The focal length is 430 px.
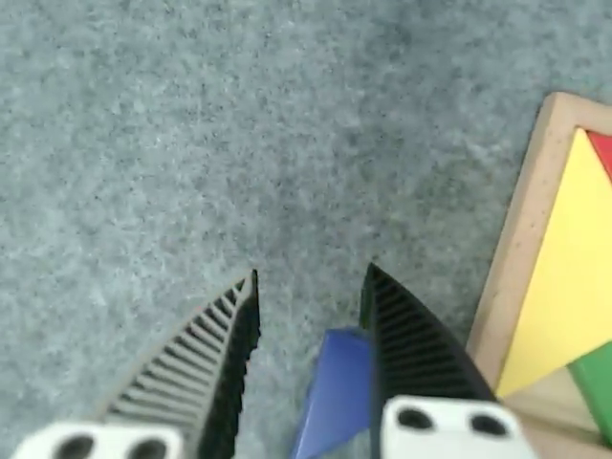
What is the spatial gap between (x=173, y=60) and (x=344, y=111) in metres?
0.065

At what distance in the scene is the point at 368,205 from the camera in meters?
0.156

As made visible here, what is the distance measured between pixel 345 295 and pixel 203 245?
54mm

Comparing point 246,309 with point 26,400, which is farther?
point 26,400

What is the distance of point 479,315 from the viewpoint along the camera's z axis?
0.502 feet

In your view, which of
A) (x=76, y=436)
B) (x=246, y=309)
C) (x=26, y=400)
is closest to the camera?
(x=76, y=436)

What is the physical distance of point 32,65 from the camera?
0.156 m

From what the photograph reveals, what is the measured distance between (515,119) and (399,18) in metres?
0.056

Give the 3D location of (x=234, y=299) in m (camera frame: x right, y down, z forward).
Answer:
(-0.018, 0.019, 0.114)

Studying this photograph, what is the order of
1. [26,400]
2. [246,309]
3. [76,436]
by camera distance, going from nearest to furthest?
[76,436] < [246,309] < [26,400]

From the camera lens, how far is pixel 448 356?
0.301ft

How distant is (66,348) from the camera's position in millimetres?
152

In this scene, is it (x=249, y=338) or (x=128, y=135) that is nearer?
(x=249, y=338)

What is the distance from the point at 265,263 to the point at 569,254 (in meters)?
0.106

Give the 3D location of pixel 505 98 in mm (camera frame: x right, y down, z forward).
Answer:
(73, -48, 159)

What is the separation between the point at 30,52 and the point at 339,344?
0.153 m

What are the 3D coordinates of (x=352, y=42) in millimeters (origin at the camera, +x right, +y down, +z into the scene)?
(17, -68, 159)

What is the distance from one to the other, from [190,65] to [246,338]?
10.2 centimetres

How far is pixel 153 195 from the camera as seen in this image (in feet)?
0.508

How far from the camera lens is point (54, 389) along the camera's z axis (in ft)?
0.495

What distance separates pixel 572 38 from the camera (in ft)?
0.525

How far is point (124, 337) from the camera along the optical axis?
0.500 feet

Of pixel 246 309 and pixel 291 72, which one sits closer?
pixel 246 309
